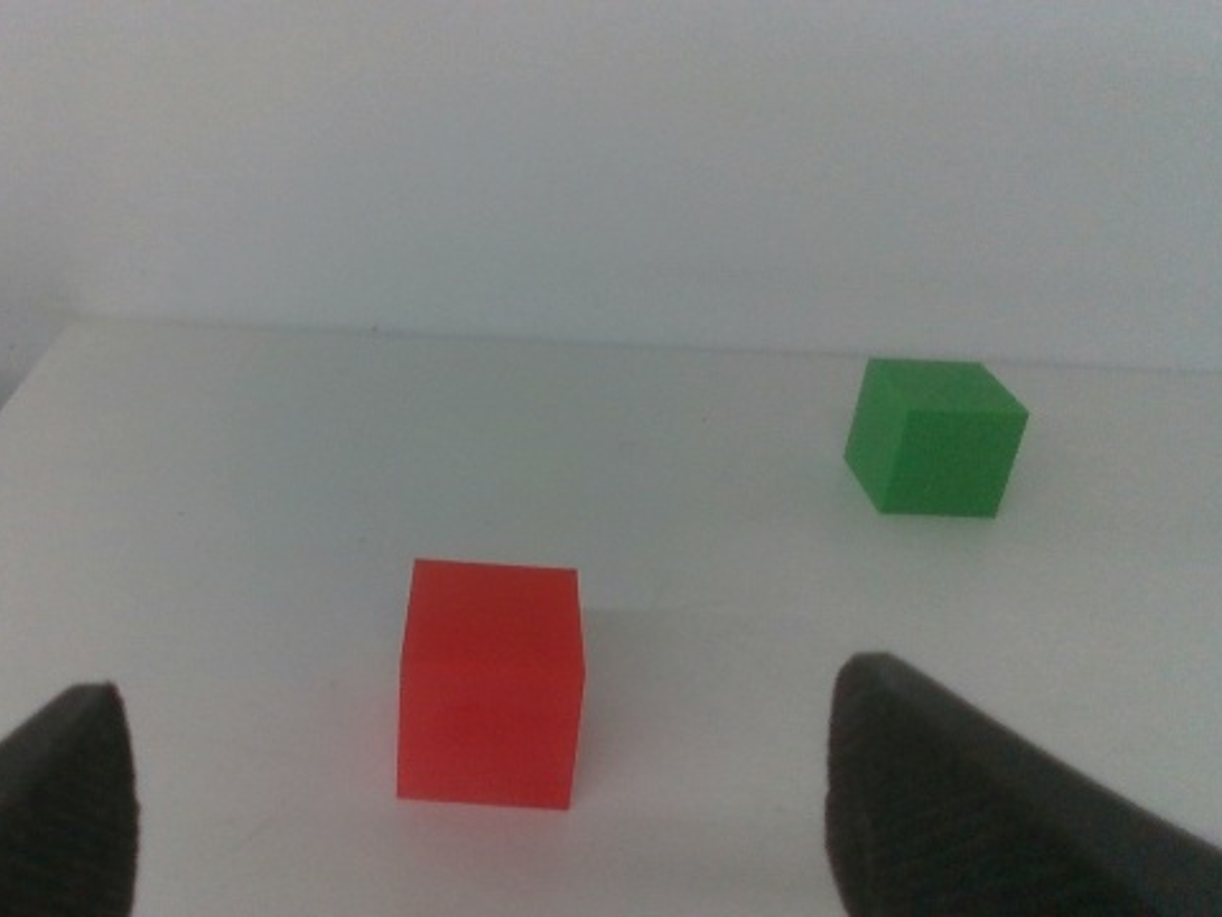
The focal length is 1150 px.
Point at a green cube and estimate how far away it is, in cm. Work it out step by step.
Location: (935, 436)
Edges: (849, 434), (1019, 443)
Size in pixels = √((1019 − 849)² + (443 − 434)²) = 170 px
Actual size ≈ 7.0 cm
Depth = focal length × actual size ÷ size in pixels = 1150 × 7.0 ÷ 170 = 47.4 cm
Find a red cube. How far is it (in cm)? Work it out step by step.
Location: (495, 686)
Edges: (484, 803), (499, 566)
Size in pixels = √((499 − 484)² + (803 − 566)²) = 237 px
Actual size ≈ 7.0 cm
Depth = focal length × actual size ÷ size in pixels = 1150 × 7.0 ÷ 237 = 34.0 cm
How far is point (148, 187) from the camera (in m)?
0.605
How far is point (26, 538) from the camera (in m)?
0.455
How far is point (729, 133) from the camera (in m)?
0.600
